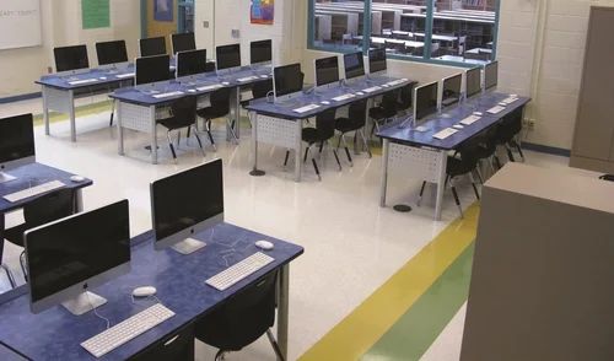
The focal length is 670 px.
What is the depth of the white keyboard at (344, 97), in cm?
822.7
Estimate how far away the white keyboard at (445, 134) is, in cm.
673.4
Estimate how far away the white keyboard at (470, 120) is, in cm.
734.8
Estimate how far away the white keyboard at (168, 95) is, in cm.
806.2
